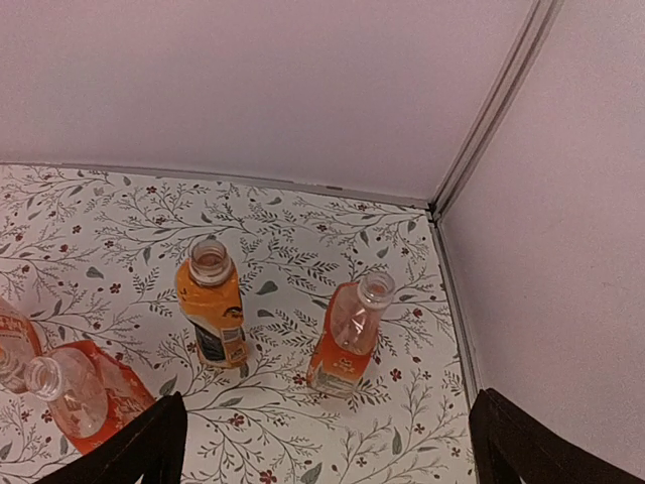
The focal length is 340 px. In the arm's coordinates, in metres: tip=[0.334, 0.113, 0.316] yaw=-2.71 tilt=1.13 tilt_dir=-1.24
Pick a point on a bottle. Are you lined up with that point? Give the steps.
Bottle: at (359, 303)
Going straight down, the gripper lands at: (274, 459)
Offset right in the image ≈ 0.059 m
Offset up in the image ≈ 0.124 m
Image right, in the arm's axes = (cos(yaw), sin(yaw)) = (cos(-2.71), sin(-2.71)) = (-0.908, -0.418)
Image up, in the arm's axes = (-sin(yaw), cos(yaw)) = (0.418, -0.908)
Move = offset right × image right + offset up × image up = 0.059 × (-0.908, -0.418) + 0.124 × (0.418, -0.908) = (-0.002, -0.137) m
Goal = tip + move = (0.334, 0.113) + (-0.002, -0.137) = (0.332, -0.024) m
Length of the move = √((-0.002)² + (-0.137)²) = 0.137 m
Lined up (within 0.02 m)? 0.137 ≥ 0.02, so no
